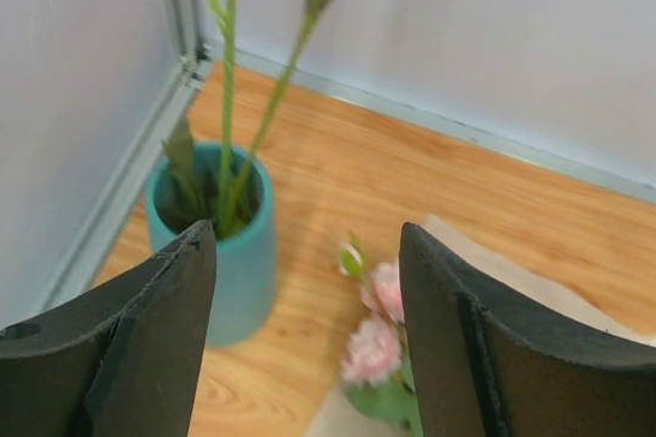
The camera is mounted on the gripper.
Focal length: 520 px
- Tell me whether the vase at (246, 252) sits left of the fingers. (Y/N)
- Y
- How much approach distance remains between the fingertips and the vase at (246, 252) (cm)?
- 7.0 centimetres.
